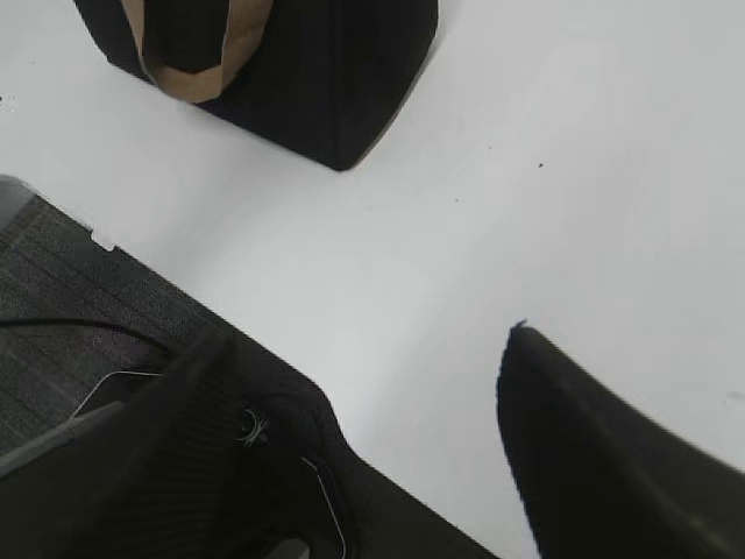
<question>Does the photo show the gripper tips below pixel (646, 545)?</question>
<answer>no</answer>
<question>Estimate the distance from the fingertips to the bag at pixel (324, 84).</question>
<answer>0.296 meters</answer>
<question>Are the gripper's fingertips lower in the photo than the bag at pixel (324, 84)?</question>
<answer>yes</answer>
